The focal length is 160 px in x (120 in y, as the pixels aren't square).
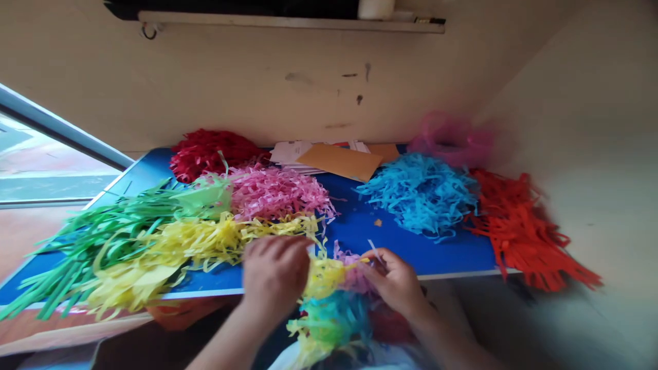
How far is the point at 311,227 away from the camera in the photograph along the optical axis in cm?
41.9

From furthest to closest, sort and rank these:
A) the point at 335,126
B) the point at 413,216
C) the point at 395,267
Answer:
the point at 335,126
the point at 413,216
the point at 395,267

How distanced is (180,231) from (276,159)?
357 millimetres

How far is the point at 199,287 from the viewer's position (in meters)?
0.33

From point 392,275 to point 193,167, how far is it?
58.4cm

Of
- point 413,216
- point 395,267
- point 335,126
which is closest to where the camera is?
point 395,267

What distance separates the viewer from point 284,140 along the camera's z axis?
64.7 cm

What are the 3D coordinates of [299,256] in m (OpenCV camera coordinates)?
(-0.045, 0.127, 0.218)

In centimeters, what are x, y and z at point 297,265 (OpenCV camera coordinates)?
(-4.6, 13.8, 20.8)

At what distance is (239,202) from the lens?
42.0 centimetres

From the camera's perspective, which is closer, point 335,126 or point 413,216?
point 413,216

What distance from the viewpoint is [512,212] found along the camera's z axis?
0.40m

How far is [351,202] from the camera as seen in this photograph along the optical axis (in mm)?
473

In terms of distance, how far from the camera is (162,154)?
0.58 meters

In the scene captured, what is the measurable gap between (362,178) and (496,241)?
0.39m

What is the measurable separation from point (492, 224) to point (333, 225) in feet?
1.31

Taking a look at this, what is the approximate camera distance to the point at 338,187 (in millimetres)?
516

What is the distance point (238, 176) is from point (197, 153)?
162mm

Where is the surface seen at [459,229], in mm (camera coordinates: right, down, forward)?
(318, 150, 409)

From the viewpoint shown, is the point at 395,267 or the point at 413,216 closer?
the point at 395,267

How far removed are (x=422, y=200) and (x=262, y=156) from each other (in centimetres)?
54.2

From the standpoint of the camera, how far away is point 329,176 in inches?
21.20
